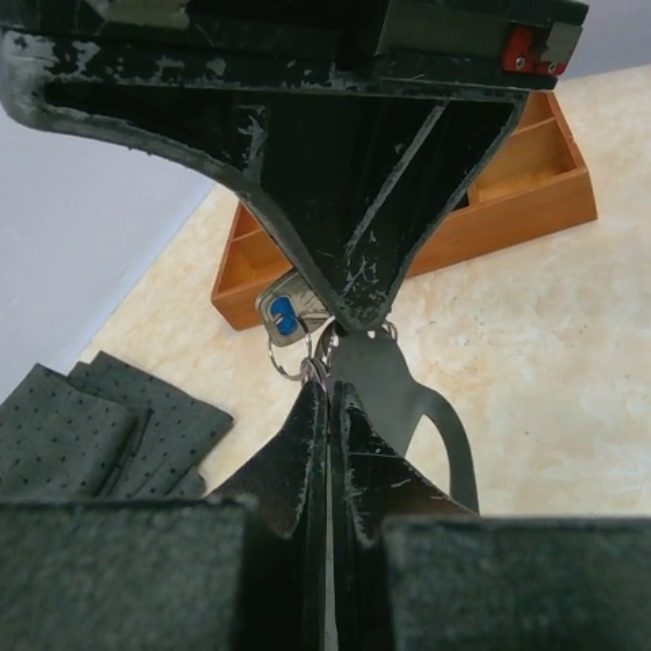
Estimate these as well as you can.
(1) The silver key at column 288, row 304, left or right of the fingertips, and how much?
Solution: Left 0.5 inches.
